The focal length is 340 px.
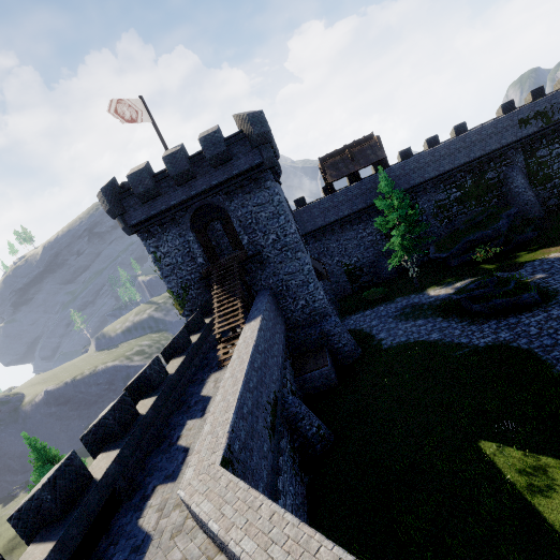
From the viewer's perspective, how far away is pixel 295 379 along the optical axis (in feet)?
70.1

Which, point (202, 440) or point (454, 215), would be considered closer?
point (202, 440)

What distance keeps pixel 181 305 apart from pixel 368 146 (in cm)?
2494

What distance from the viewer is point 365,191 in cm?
3517

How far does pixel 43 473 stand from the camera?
71.4 feet

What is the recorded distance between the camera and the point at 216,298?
19.7 meters

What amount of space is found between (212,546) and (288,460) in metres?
7.33

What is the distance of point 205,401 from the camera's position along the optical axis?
13.5m

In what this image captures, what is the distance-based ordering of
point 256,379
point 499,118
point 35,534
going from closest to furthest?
1. point 35,534
2. point 256,379
3. point 499,118

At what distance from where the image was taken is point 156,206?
22401 mm

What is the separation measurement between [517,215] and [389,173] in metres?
13.3

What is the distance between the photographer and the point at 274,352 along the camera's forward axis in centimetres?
1696

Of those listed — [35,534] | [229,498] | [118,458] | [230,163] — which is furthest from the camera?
[230,163]

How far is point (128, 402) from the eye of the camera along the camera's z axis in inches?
472

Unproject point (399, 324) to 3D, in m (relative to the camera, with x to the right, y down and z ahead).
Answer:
(8.84, 3.33, 25.23)

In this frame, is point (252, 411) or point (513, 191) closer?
point (252, 411)

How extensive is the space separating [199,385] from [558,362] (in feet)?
52.9

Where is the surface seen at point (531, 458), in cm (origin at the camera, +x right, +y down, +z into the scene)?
(885, 629, 1174)

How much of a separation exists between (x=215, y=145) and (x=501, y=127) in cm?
2845

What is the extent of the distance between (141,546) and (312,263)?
2201cm

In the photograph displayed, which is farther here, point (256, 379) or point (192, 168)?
point (192, 168)

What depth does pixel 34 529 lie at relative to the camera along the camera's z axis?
824cm

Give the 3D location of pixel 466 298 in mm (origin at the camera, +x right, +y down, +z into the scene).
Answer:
(12356, 1284, 22763)
